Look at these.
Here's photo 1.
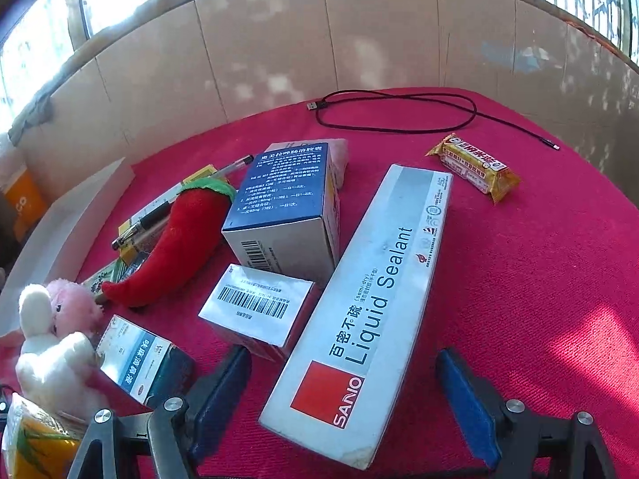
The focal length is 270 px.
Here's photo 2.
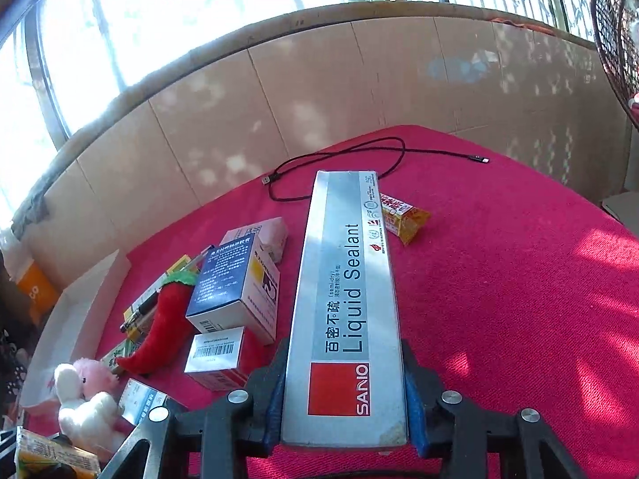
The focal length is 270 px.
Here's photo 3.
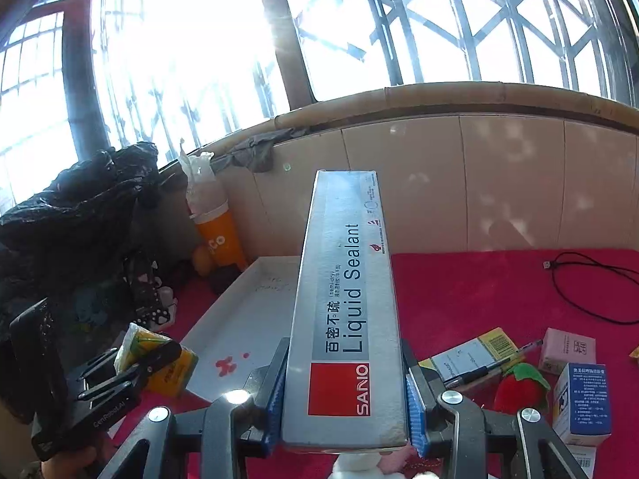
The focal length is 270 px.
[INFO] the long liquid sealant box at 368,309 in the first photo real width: 0.042m
